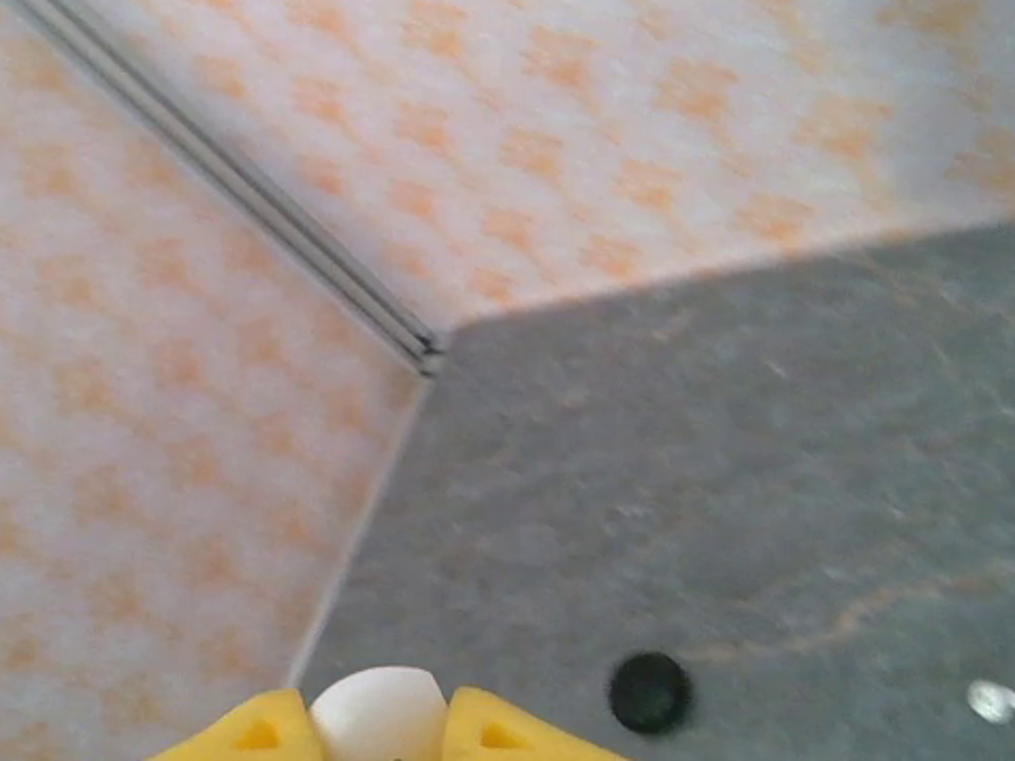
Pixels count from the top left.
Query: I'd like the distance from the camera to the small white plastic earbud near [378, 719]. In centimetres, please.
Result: 8.7
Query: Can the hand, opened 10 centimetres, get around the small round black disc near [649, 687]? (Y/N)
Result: Y.
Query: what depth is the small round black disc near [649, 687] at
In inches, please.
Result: 19.5
